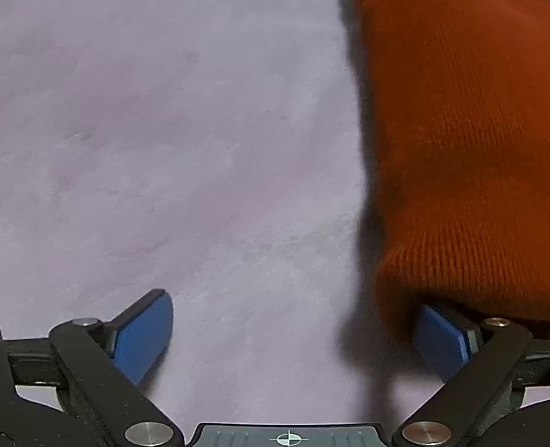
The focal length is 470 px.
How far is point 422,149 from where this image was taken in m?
0.168

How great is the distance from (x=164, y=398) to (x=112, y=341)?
6.1 centimetres

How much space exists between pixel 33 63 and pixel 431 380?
0.842 ft

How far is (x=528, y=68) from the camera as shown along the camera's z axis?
18.5 centimetres

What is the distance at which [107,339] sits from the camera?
106mm

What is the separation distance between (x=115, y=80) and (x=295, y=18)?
0.114 m

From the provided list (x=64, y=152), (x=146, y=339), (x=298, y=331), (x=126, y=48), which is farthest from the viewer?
(x=126, y=48)

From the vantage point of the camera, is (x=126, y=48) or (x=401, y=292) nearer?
(x=401, y=292)

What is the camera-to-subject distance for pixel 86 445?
0.196 feet

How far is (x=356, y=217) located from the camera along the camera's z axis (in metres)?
0.200

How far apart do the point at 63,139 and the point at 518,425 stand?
0.215 metres

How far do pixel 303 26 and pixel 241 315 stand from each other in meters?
0.176

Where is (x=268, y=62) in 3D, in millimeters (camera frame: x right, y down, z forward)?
(-4, -87, 244)

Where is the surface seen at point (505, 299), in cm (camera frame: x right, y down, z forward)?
(7.7, 2.7, 14.4)

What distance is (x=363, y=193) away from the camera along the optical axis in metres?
0.206

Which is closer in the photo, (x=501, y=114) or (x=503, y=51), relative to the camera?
(x=501, y=114)

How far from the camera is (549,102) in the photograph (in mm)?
175

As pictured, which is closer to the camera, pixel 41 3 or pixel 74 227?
pixel 74 227

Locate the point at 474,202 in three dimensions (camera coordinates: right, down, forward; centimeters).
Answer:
(7.0, -0.6, 15.5)

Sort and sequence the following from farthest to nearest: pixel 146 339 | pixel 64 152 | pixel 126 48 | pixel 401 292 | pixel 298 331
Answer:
pixel 126 48, pixel 64 152, pixel 298 331, pixel 401 292, pixel 146 339

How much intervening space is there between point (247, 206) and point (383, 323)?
7.4 centimetres

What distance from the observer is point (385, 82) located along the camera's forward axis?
0.201 m

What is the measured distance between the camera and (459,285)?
0.143 metres
